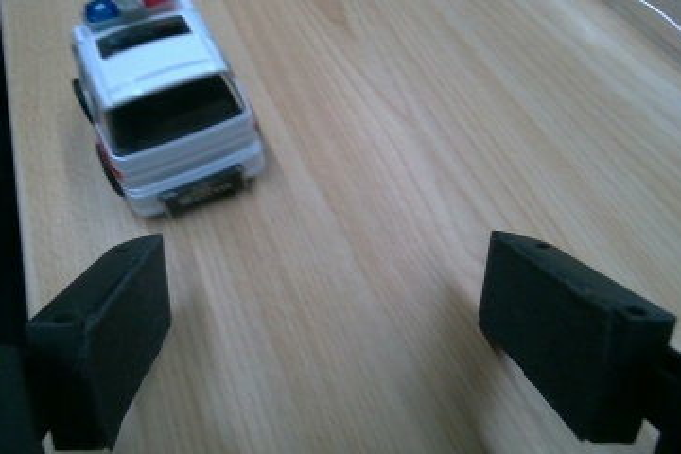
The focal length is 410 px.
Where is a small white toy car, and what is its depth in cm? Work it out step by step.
Location: (161, 97)
Opposite edges: (92, 122), (231, 72)
Size in the image = sqrt((231 - 92)^2 + (122 - 72)^2) = 148 px
Physical size: about 3.6 cm
Depth = focal length * physical size / size in the image = 410 * 3.6 / 148 = 10.0 cm
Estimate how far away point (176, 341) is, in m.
0.102
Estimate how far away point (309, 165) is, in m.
0.128
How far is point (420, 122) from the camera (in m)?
0.136
